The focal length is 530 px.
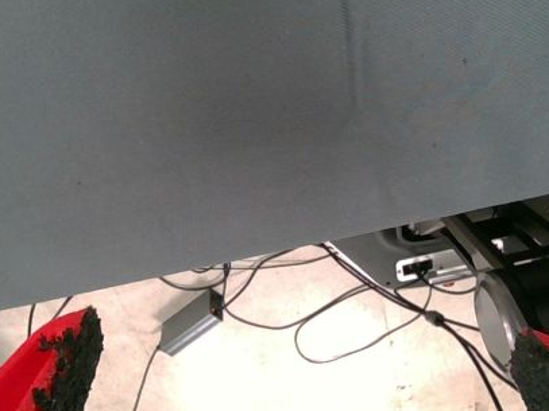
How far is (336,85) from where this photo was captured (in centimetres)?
21.5

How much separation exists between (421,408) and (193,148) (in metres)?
1.884

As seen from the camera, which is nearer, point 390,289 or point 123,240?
point 123,240

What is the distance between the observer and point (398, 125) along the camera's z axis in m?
0.229

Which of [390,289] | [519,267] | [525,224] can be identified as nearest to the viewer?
[519,267]

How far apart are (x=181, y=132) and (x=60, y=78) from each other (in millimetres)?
51

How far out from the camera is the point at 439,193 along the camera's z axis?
0.252m

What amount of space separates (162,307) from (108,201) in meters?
1.326

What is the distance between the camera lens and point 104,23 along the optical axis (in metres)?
0.191

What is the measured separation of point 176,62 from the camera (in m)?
0.203

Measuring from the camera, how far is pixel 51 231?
241mm

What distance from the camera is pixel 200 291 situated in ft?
4.847

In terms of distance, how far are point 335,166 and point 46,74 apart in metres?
0.125

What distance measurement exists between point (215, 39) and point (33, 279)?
0.151 metres

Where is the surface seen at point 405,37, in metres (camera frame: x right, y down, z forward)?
(0.051, -0.066, 0.206)

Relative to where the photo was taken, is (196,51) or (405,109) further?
(405,109)

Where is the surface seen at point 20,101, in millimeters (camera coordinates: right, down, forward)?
(-101, -41, 205)

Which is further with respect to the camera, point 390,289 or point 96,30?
point 390,289

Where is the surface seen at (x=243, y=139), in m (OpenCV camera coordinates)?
(-0.013, -0.028, 0.224)

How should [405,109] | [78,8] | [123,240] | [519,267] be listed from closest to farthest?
[78,8] < [405,109] < [123,240] < [519,267]

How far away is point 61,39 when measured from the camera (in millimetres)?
193

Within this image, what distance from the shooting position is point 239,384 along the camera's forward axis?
1718 millimetres

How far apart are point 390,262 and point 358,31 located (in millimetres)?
862
